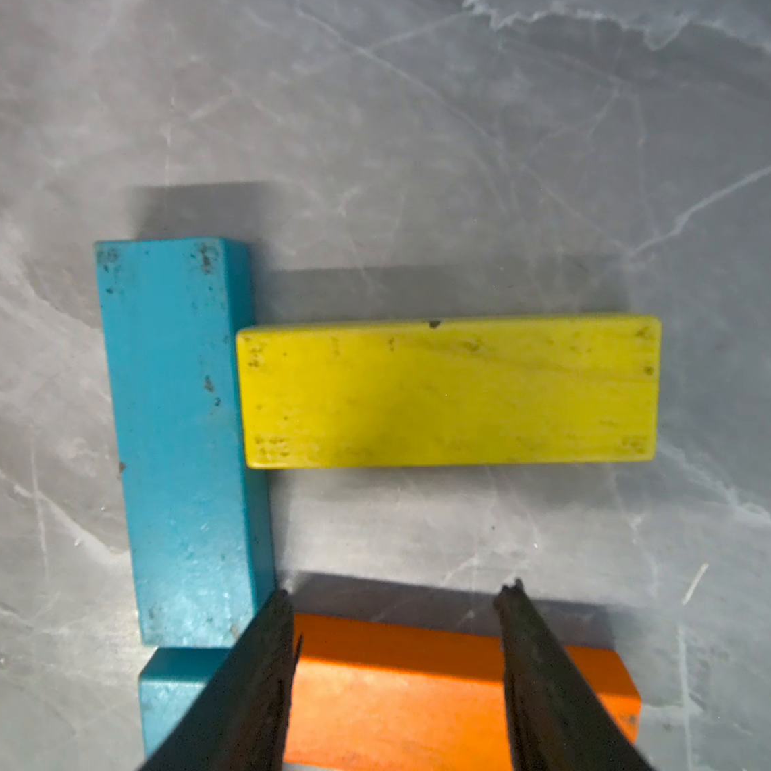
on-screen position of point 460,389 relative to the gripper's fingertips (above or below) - above
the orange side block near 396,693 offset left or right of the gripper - left: 0.1 centimetres
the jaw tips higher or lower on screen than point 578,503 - lower
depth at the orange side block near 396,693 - 11.0 centimetres
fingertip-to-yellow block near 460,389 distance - 4.6 centimetres
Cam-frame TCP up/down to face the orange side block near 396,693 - down
